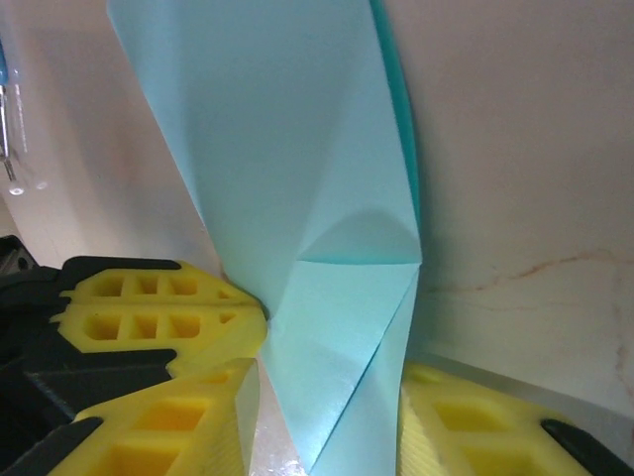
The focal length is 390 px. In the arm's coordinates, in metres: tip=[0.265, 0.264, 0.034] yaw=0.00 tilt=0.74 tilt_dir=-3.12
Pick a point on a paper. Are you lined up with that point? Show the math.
Paper: pixel (269, 94)
Going straight down, the gripper lands at: (366, 339)
Gap right in the image ≈ -0.038 m
Gap up in the image ≈ 0.060 m
Image right, in the arm's axes = (cos(yaw), sin(yaw)) = (cos(0.00), sin(0.00)) = (1.000, 0.000)
Image up, in the arm's axes = (-sin(yaw), cos(yaw)) = (0.000, 1.000)
Move = gap right · image right + gap up · image up = -0.038 · (1.000, 0.000) + 0.060 · (0.000, 1.000) = (-0.038, 0.060) m
New position = tip + move = (0.265, 0.264) + (-0.038, 0.060) = (0.227, 0.324) m
Length of the move = √((-0.038)² + 0.060²) = 0.071 m
Lined up (within 0.02 m)? 0.071 ≥ 0.02, so no
